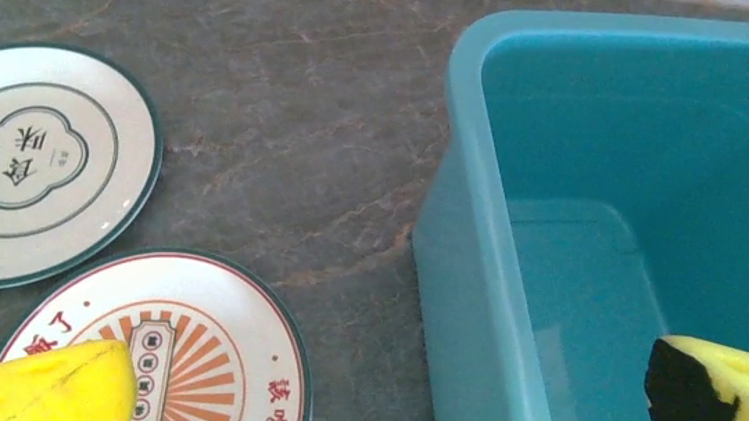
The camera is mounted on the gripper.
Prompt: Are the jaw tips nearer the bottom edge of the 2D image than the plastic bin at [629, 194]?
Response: Yes.

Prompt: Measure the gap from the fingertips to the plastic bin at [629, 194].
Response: 14.5 in away.

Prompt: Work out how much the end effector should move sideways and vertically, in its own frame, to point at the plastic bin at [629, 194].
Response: It's 7.3 in to the right and 5.0 in down in the gripper's frame.

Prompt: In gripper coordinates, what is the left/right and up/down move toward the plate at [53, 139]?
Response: To center the plate at [53, 139] on the tool axis, the gripper moves 9.1 in to the left and 3.0 in down.

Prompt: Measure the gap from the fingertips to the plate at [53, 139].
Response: 14.4 in away.

